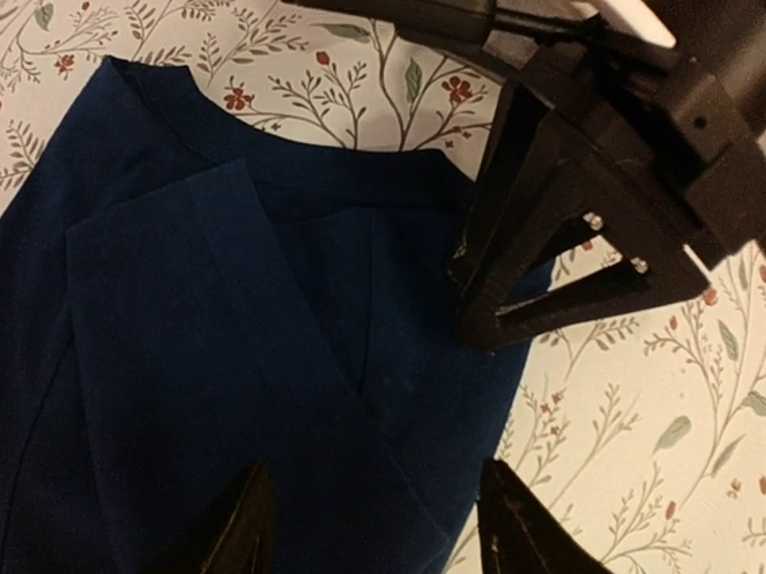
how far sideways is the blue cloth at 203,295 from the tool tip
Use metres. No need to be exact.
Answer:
0.06 metres to the left
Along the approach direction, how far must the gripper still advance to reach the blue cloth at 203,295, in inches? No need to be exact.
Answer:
3 inches
